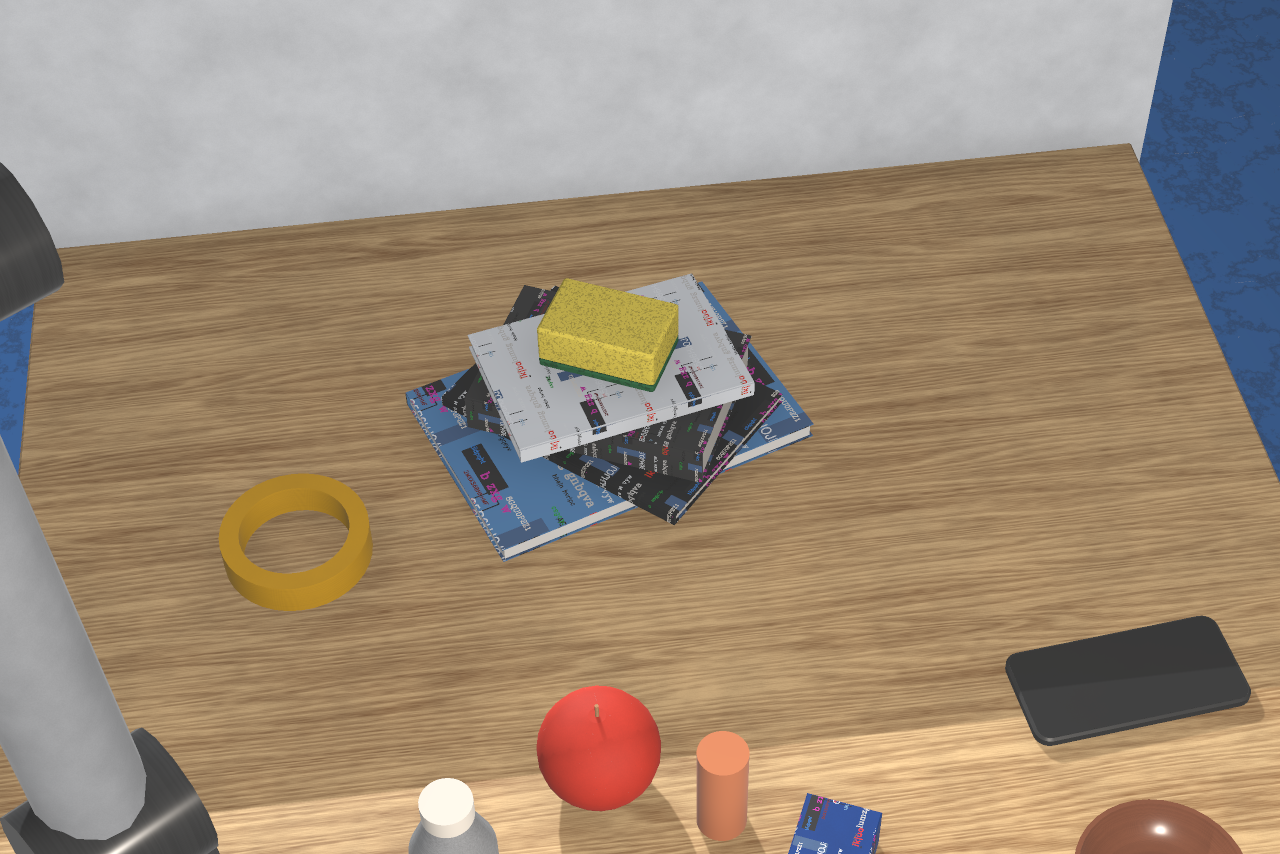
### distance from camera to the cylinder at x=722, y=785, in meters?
1.26

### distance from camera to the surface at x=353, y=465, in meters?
1.52

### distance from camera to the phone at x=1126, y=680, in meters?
1.38

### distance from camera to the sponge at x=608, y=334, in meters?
1.46

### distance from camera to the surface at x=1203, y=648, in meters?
1.39

